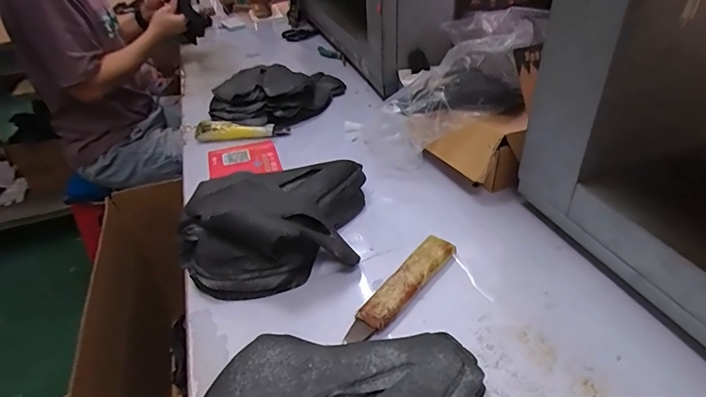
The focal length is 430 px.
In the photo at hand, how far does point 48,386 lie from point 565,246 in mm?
1607

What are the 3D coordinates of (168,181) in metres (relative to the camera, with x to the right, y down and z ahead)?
(-0.526, -0.047, 1.214)

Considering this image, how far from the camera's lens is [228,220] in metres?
0.499

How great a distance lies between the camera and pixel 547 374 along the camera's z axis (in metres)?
0.403

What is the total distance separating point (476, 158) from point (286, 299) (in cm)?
33.1

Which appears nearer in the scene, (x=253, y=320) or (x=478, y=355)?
(x=478, y=355)

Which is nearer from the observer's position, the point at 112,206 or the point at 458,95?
the point at 458,95

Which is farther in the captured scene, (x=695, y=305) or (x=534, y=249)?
(x=534, y=249)

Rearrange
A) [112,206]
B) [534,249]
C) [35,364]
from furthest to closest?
[35,364] → [112,206] → [534,249]

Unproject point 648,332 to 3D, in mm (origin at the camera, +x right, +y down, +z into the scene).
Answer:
(306, 139, 440)

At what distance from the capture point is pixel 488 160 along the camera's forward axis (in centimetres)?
60.3

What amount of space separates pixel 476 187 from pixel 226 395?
462 millimetres

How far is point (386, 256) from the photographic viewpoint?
0.545 m

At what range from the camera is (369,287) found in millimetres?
513

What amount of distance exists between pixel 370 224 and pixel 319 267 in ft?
0.376

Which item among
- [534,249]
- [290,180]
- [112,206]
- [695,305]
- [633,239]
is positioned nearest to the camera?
[695,305]

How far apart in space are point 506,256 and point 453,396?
222mm

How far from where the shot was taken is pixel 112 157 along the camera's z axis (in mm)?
1197

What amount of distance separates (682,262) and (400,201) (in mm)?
359

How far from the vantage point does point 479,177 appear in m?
0.608

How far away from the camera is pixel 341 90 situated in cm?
97.8

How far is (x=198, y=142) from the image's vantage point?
808 mm

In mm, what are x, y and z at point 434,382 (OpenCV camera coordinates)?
(73, 163, 379)
